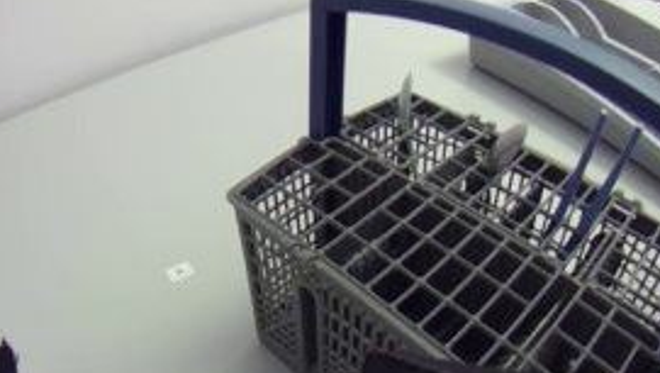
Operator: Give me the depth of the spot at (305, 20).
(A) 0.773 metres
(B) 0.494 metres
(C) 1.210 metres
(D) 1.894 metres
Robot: (A)
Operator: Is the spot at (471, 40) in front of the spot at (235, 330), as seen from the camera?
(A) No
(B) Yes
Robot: (A)
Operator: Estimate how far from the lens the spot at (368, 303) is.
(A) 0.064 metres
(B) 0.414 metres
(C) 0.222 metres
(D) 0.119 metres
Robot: (C)
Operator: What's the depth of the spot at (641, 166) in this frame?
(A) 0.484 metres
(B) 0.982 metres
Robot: (A)
